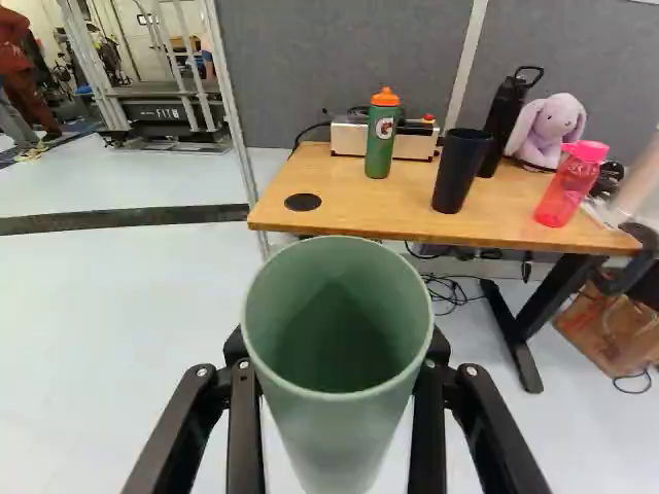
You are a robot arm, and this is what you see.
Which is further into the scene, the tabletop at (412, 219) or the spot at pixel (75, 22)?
The spot at pixel (75, 22)
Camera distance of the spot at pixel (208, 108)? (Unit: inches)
96.0 in
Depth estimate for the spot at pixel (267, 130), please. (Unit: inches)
40.2 in
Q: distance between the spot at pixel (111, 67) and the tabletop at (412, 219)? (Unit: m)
7.269 m
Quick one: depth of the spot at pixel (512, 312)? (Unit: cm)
115.1 cm
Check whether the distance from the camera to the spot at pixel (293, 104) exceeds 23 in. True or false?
True
